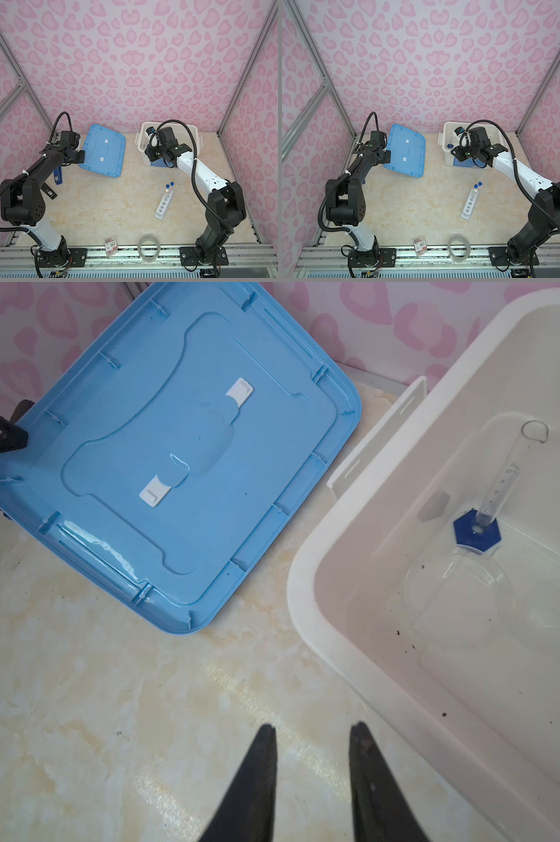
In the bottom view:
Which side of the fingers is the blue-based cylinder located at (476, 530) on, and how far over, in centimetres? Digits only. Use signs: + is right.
16.6
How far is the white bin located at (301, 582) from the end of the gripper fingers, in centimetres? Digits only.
6.6
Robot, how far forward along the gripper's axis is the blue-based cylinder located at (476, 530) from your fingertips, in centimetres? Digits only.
22.5
